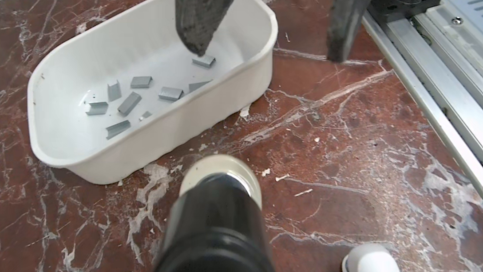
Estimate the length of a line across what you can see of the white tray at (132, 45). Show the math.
Real size ≈ 24.3 cm
Edges: (31, 145), (272, 11)
Size in pixels = sqrt((272 - 31)^2 + (145 - 11)^2) = 276 px
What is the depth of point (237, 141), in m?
0.29
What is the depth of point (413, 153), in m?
0.25
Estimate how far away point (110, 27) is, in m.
0.34
